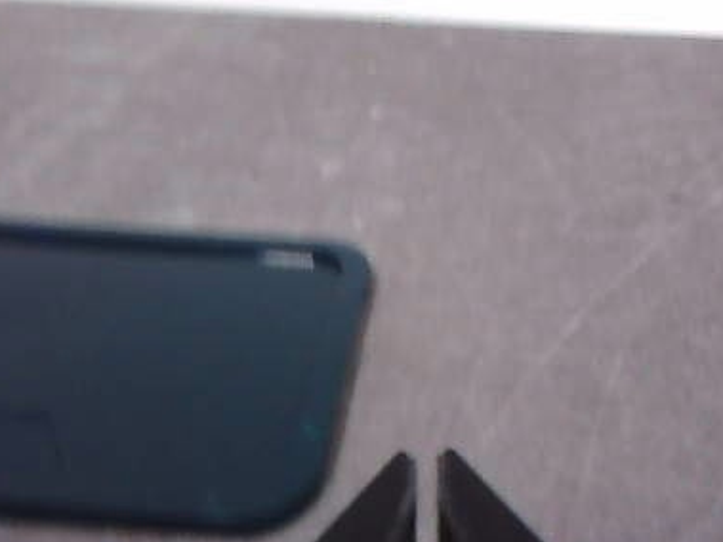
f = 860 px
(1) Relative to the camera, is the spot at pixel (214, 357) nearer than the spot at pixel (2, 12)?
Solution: yes
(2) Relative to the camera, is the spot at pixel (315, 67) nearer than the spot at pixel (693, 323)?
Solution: no
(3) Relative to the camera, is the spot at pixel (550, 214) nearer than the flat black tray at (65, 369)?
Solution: no
